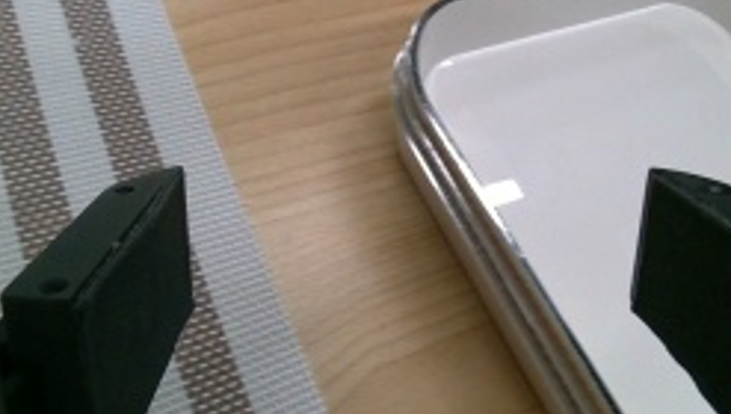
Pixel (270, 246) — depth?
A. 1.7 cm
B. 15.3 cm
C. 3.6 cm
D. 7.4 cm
B.
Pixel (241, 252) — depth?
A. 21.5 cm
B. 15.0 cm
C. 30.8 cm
B.
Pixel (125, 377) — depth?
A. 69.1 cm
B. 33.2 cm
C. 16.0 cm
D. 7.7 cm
D.
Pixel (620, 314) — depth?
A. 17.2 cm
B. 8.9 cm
A.
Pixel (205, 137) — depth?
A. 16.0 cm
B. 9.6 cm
A.
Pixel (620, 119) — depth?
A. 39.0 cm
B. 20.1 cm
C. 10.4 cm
B.
